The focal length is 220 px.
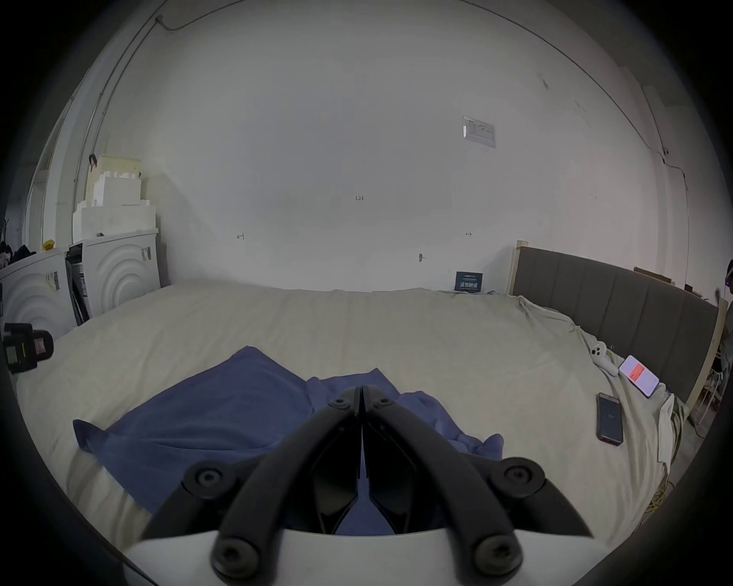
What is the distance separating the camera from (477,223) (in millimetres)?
1065

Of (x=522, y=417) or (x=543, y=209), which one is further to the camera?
(x=543, y=209)

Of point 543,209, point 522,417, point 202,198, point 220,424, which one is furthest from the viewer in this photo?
point 543,209

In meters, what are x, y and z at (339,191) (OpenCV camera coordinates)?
(-0.134, -0.501, 0.990)

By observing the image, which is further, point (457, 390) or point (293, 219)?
point (293, 219)

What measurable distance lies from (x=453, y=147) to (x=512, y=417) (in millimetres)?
1222

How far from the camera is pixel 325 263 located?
108.2 cm

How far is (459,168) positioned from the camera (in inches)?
38.52

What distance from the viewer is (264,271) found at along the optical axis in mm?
1074

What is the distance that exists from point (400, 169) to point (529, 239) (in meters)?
0.912

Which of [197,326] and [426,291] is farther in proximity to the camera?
[426,291]

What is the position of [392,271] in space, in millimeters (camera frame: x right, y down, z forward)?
(131, -115, 1113)

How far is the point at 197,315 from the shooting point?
59.6 cm

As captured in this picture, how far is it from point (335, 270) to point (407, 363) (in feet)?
2.382

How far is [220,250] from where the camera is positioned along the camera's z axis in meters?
1.026

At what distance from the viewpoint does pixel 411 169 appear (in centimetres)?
97.5

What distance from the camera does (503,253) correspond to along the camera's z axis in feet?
3.663

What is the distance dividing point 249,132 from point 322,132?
1.368 feet

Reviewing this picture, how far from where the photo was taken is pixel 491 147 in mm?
939

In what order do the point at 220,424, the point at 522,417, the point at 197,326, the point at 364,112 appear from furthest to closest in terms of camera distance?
1. the point at 364,112
2. the point at 197,326
3. the point at 522,417
4. the point at 220,424

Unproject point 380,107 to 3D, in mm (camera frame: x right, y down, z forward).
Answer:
(71, -974, 866)

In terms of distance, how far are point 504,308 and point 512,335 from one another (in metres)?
0.275

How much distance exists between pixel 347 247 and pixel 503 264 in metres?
0.917
